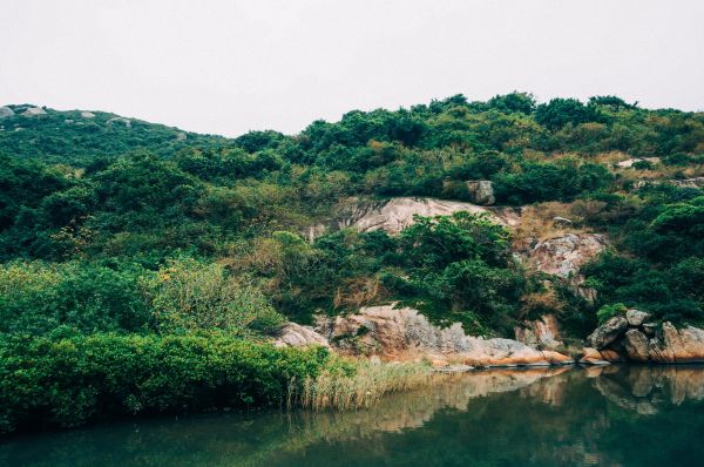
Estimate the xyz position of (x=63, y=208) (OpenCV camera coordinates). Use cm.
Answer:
(-1693, -148, 3055)

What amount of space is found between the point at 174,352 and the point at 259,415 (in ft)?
8.55

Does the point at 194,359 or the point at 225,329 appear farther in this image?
the point at 225,329

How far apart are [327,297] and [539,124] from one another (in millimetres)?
29637

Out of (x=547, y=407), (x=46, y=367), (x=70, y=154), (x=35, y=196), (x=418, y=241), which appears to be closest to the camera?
(x=46, y=367)

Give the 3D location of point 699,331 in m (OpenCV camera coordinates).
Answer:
(13.83, 3.90, 20.67)

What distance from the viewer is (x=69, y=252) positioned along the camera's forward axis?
91.8ft

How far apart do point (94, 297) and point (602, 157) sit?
114ft

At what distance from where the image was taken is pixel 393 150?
124 ft

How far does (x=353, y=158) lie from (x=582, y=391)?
25.1 metres

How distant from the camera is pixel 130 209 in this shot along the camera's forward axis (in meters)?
30.5

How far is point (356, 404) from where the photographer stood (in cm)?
1345

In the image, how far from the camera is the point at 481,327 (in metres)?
22.0

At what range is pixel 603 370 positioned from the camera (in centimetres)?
1983

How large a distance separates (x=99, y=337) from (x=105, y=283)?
386 centimetres

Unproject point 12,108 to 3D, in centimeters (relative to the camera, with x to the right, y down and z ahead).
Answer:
(-4827, -1776, 7388)

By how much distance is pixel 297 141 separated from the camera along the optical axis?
46469 millimetres

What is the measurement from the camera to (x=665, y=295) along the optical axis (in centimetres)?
2172

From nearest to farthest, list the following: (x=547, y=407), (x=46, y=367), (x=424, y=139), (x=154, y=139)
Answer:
(x=46, y=367), (x=547, y=407), (x=424, y=139), (x=154, y=139)

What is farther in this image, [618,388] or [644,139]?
[644,139]

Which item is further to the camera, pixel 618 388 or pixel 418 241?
pixel 418 241

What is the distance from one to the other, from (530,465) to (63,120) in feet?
242

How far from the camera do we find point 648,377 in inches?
703
